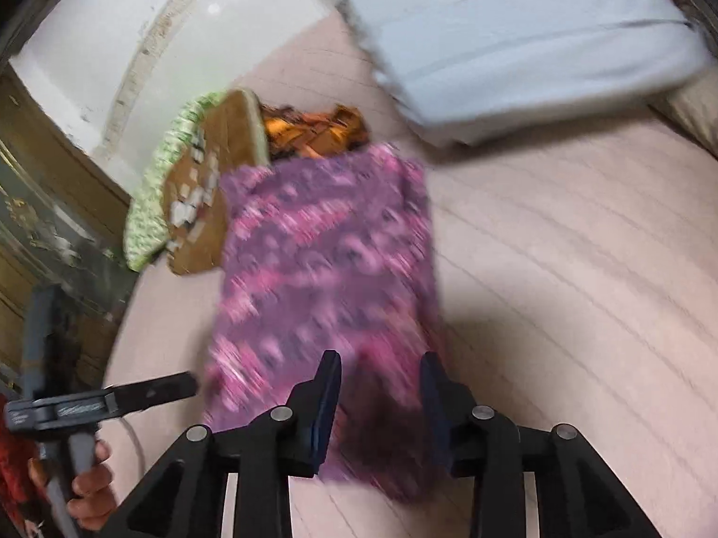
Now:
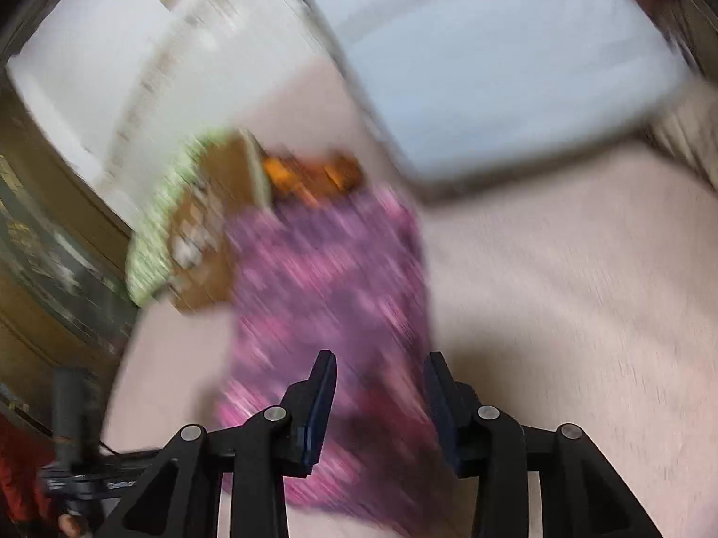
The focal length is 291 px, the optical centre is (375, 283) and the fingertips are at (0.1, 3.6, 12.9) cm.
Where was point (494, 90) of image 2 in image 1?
[513, 46]
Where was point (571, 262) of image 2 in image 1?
[587, 225]
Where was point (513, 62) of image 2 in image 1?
[532, 22]
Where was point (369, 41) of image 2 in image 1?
out of view
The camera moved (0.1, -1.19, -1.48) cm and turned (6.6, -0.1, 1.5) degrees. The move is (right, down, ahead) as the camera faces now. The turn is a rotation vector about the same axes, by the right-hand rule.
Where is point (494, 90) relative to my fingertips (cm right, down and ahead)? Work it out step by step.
Match in image 1: (513, 46)
Lens distortion: too large to triangulate
Depth ≈ 17.3 cm
Right of the camera ≈ 9.2 cm
Down from the camera ≈ -14.9 cm
From the fingertips = (right, down, depth) - fingertips = (9.2, -14.9, 17.3) - (0.1, 3.6, 12.9) = (9.1, -18.5, 4.4) cm
Between the fingers? no
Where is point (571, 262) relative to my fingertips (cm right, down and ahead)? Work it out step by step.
Match in image 1: (587, 225)
Lens distortion: too large to triangulate
Depth ≈ 17.0 cm
Right of the camera ≈ 13.8 cm
Down from the camera ≈ -1.5 cm
From the fingertips = (right, down, depth) - fingertips = (13.8, -1.5, 17.0) - (0.1, 3.6, 12.9) = (13.7, -5.1, 4.1) cm
Between the fingers? no
